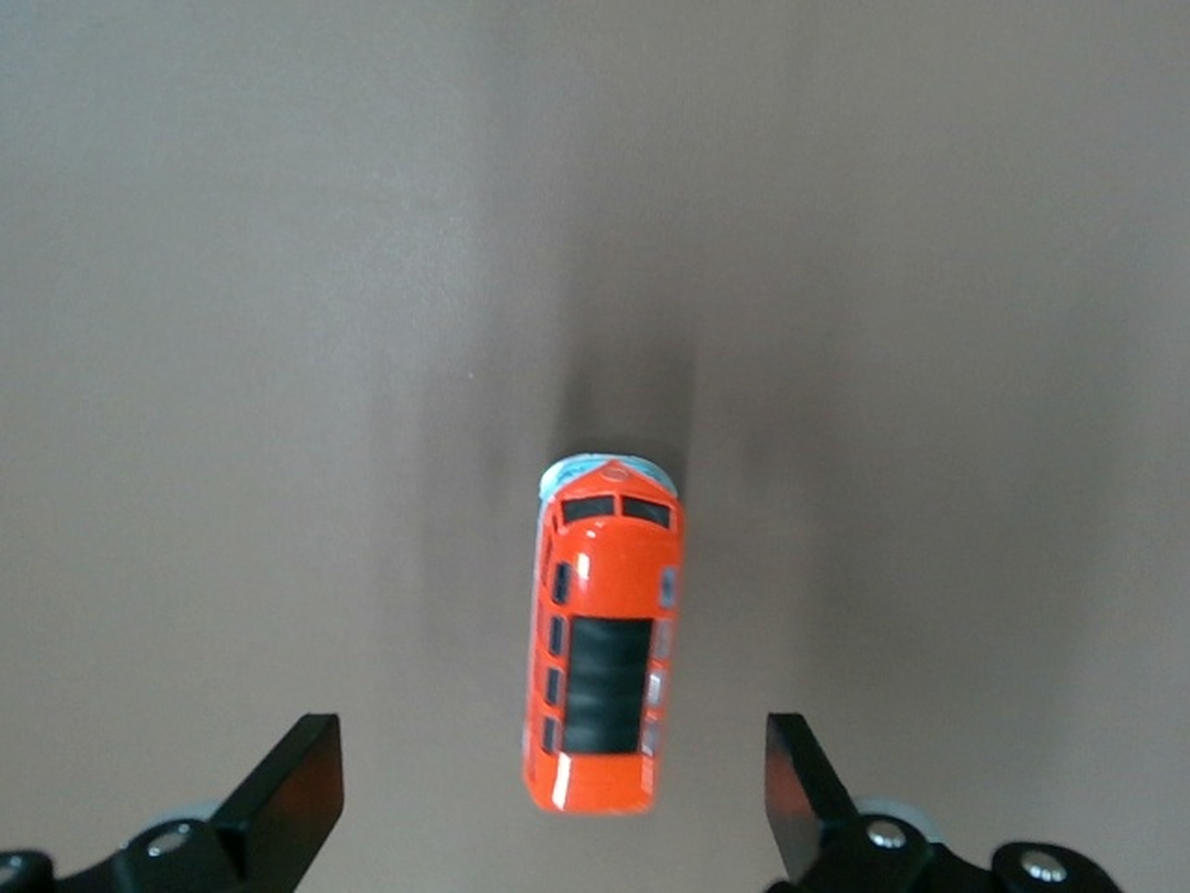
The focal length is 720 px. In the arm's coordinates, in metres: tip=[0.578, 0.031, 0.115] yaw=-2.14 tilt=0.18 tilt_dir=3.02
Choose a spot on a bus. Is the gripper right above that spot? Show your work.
Bus: pixel (605, 642)
Where the gripper would land: (551, 594)
Offset right in the image ~ 0.016 m
Offset up in the image ~ -0.016 m
Image right, in the arm's axes = (cos(yaw), sin(yaw)) = (cos(-2.14), sin(-2.14)) = (-0.539, -0.842)
Image up, in the arm's axes = (-sin(yaw), cos(yaw)) = (0.842, -0.539)
Move = offset right * image right + offset up * image up = 0.016 * (-0.539, -0.842) + (-0.016) * (0.842, -0.539) = (-0.022, -0.005) m
Goal = tip + move = (0.578, 0.031) + (-0.022, -0.005) = (0.556, 0.026) m
Length of the move = sqrt((-0.022)**2 + (-0.005)**2) = 0.023 m
Lined up (within 0.02 m)? 0.023 >= 0.02, so no
